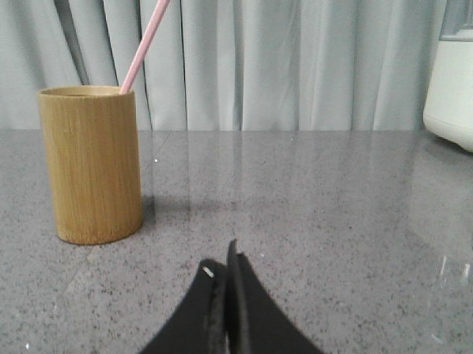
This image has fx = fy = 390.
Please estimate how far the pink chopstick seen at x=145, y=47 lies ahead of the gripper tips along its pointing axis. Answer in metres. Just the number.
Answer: 0.248
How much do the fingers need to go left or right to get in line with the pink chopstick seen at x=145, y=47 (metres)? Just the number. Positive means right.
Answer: -0.066
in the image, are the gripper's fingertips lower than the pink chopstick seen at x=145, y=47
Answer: yes
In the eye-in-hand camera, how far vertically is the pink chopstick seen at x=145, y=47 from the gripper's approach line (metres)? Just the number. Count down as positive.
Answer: -0.061
